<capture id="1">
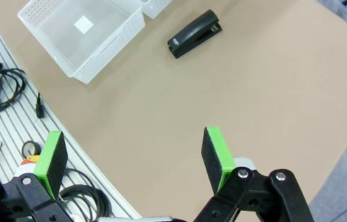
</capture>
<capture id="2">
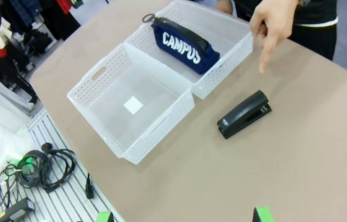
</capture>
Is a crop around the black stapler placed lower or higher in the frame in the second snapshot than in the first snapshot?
lower
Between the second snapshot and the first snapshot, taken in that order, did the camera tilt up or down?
down
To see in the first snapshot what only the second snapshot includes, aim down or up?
up
